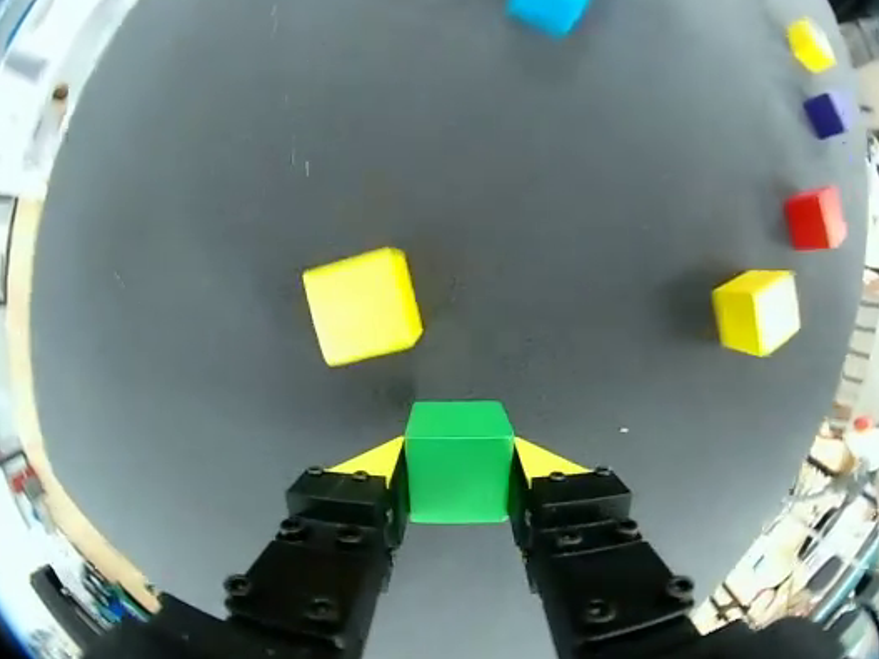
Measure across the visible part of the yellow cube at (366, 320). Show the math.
Physical size ≈ 3.2 cm
Edges: (351, 257), (376, 358)
Apparent size = sqrt((376 - 351)^2 + (358 - 257)^2) = 104 px
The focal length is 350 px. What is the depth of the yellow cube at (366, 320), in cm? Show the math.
Depth = focal length * physical size / apparent size = 350 * 3.2 / 104 = 10.8 cm
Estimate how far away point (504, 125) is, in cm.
12.7
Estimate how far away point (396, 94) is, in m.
0.125
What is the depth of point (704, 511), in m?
0.146
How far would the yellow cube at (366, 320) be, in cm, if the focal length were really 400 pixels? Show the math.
Depth = focal length * physical size / apparent size = 400 * 3.2 / 104 = 12.3 cm
